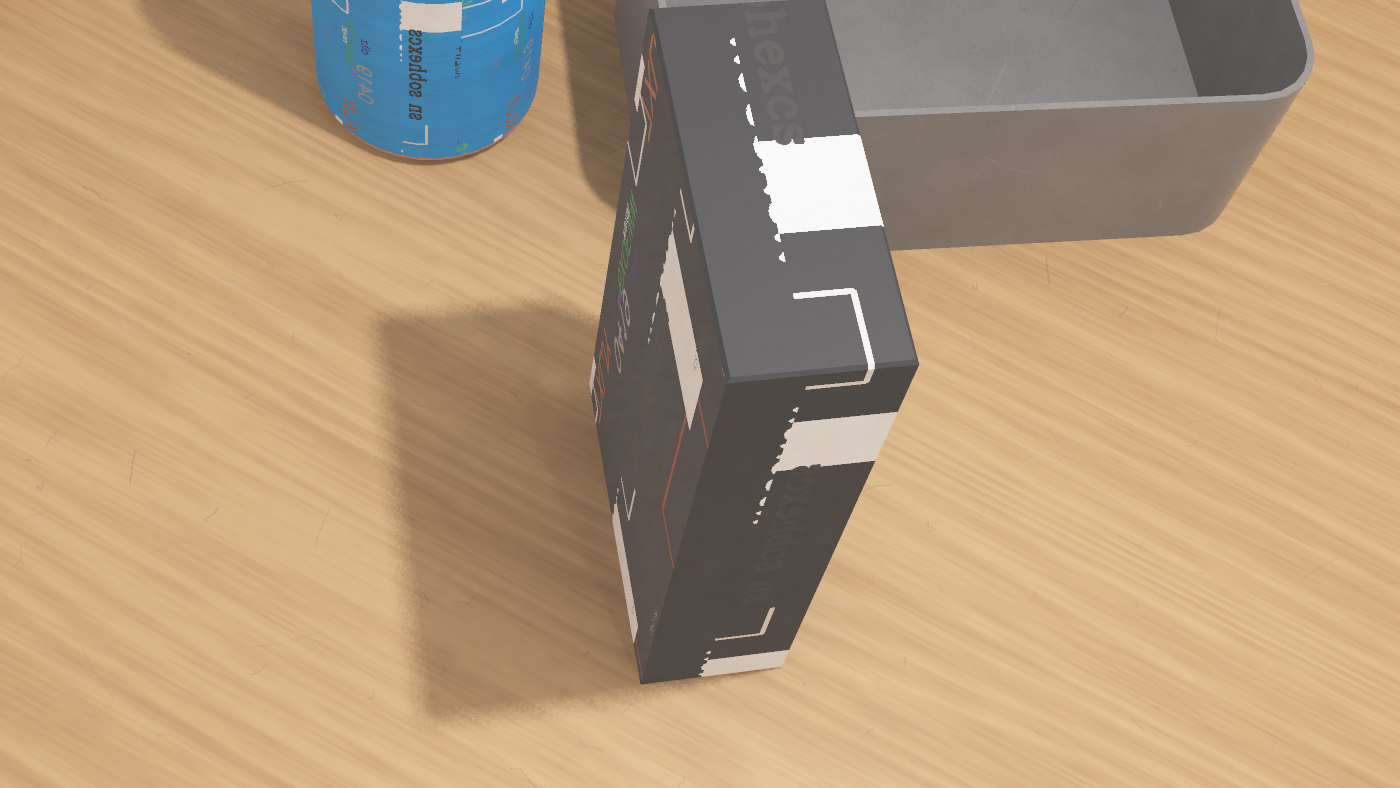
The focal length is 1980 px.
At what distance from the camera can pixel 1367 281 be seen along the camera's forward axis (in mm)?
604

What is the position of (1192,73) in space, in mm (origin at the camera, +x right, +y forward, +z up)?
(157, 630, 102)

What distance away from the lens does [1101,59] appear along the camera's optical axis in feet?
2.06

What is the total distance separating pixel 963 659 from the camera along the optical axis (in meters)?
0.53

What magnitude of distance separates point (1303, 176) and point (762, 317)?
0.31m

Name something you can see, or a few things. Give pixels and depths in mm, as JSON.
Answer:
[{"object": "box", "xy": [741, 334], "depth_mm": 374}]

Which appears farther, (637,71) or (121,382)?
(637,71)

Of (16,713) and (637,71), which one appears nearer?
(16,713)

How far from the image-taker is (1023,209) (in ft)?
1.89

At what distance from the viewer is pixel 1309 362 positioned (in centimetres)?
58.8

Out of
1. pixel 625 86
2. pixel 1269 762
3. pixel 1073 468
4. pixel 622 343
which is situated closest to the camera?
pixel 622 343

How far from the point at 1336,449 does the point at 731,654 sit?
7.75 inches

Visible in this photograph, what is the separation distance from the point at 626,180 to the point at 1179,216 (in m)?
0.21

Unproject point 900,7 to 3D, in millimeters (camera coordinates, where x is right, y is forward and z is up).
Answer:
(64, 629, 123)

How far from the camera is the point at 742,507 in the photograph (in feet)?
1.39

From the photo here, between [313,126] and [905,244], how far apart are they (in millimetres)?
178

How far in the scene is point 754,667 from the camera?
1.695 feet

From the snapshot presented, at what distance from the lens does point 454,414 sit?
0.54 m
